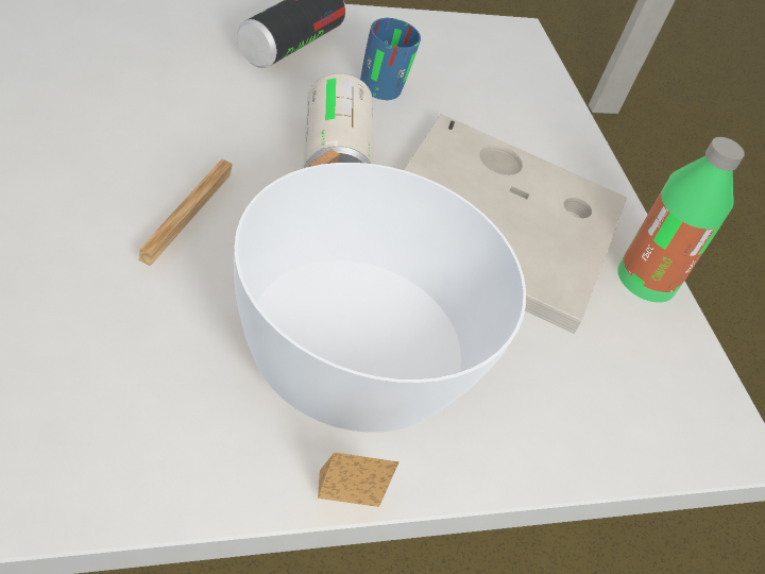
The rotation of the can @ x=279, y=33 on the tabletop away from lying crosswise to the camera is 55°.
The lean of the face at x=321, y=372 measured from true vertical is 6°.
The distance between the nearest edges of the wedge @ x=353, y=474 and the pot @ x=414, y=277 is 4 centimeters.
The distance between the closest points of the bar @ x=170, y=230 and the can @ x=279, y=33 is 17 centimeters.
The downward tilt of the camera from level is 45°.
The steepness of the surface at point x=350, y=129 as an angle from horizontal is 7°.
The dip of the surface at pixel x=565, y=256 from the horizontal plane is 0°.
